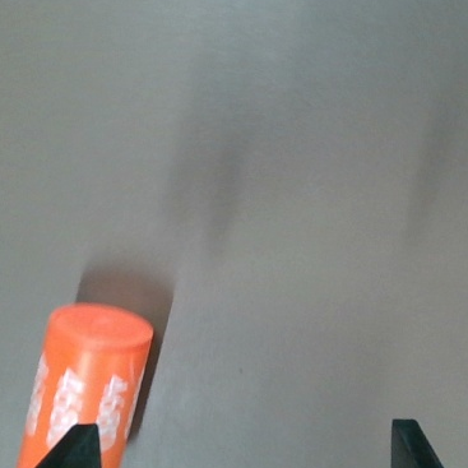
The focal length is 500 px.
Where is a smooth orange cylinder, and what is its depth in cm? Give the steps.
Pixel: (98, 343)
Edges: (33, 386), (135, 410)
Size in the image = √((135 - 33)² + (410 - 386)²) = 105 px
Physical size ≈ 4.5 cm
Depth = focal length · physical size / size in the image = 500 · 4.5 / 105 = 21.4 cm
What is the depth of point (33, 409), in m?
0.207
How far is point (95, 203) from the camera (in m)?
0.236
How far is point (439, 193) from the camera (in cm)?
24.4
